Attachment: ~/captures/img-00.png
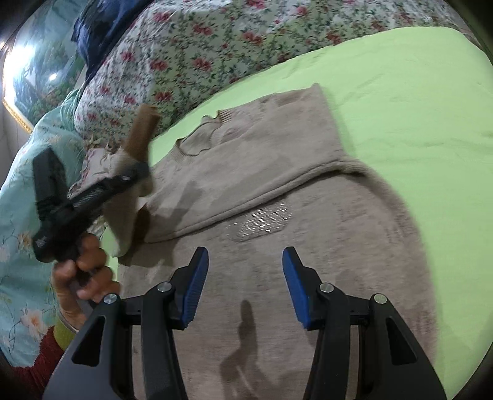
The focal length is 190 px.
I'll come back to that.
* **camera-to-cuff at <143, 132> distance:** 204 mm
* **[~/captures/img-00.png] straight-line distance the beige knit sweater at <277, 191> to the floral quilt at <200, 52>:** 408 mm
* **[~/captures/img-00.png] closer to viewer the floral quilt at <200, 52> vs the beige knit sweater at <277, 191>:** The beige knit sweater
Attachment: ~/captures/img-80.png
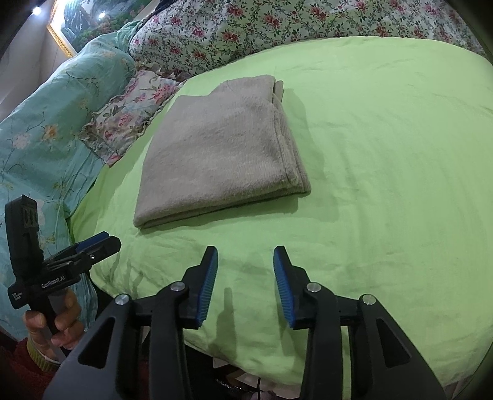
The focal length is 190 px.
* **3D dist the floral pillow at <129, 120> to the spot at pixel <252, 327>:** 708 mm
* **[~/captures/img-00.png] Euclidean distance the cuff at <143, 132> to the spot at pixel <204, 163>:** 130 mm
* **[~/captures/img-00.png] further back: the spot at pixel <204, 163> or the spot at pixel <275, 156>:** The spot at pixel <204, 163>
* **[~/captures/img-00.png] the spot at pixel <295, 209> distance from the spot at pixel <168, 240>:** 206 mm
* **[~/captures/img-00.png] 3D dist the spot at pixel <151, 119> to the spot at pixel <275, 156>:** 172 mm
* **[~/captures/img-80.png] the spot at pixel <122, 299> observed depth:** 65 mm
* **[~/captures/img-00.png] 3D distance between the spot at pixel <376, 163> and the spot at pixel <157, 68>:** 510 mm
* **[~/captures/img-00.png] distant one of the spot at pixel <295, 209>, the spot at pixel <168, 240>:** The spot at pixel <168, 240>
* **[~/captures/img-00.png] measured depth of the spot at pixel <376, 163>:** 161 mm
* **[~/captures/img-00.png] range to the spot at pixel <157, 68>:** 361 mm
